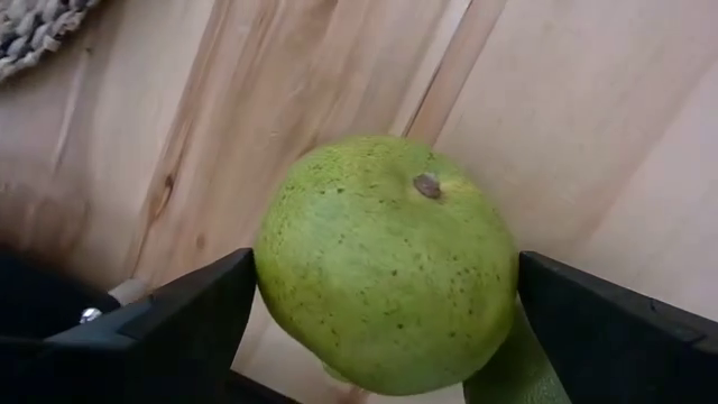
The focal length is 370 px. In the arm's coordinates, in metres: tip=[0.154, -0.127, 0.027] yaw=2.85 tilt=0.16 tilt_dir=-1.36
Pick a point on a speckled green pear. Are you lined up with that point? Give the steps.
Speckled green pear: pixel (381, 247)
Where the gripper would land: (394, 268)
Offset right in the picture ≈ -0.004 m
Offset up in the picture ≈ 0.016 m
Picture right, in the arm's axes = (cos(yaw), sin(yaw)) = (cos(2.85), sin(2.85)) = (-0.958, 0.287)
Picture up, in the arm's axes = (-sin(yaw), cos(yaw)) = (-0.287, -0.958)
Move = offset right · picture right + offset up · picture up = -0.004 · (-0.958, 0.287) + 0.016 · (-0.287, -0.958) = (-0.001, -0.016) m
Target = tip + move = (0.154, -0.127) + (-0.001, -0.016) = (0.153, -0.143) m
Length of the move = √((-0.001)² + (-0.016)²) = 0.016 m
Lined up (within 0.02 m)? 0.016 < 0.02, so yes
